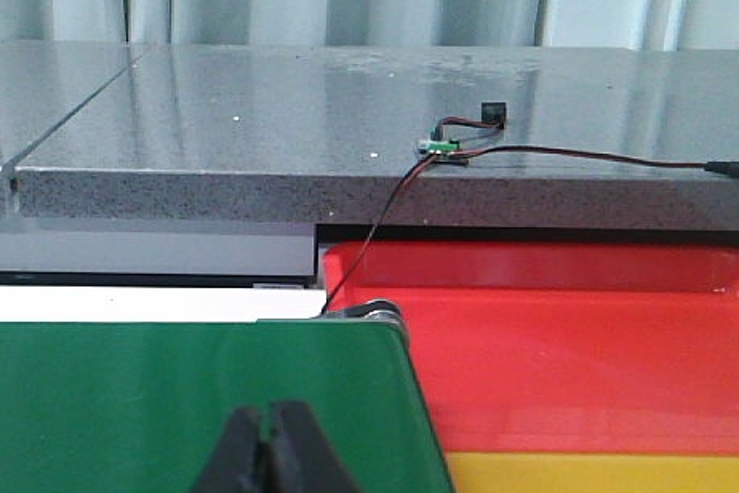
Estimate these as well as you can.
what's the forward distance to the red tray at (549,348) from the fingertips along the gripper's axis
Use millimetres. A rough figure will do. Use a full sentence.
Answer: Projected onto the approach axis, the distance from the fingertips to the red tray at (549,348) comes to 368 millimeters.
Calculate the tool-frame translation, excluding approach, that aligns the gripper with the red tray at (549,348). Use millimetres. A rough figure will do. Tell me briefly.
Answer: Move 181 millimeters to the right and 172 millimeters down.
